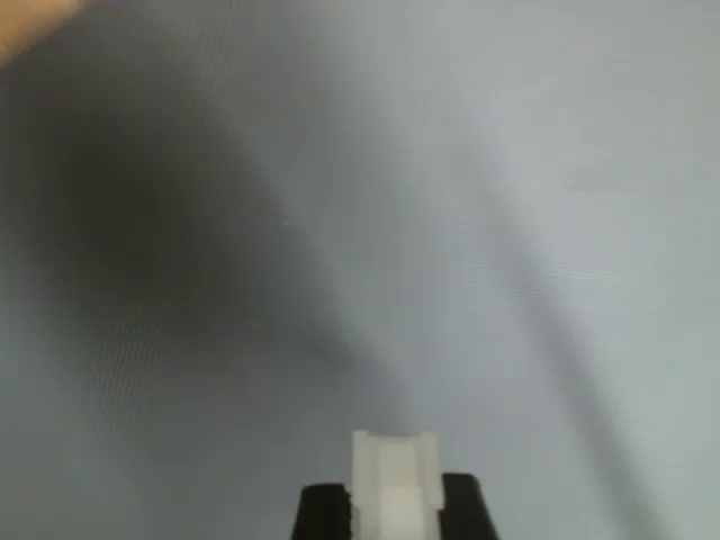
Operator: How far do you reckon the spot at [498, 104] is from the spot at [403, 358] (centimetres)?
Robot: 5.5
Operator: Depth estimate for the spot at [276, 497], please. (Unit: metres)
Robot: 0.155
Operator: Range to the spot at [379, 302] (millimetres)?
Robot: 140
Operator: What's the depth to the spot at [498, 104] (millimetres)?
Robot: 127
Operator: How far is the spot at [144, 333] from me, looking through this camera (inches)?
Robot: 5.4
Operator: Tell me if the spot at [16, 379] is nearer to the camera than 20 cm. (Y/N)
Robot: Y
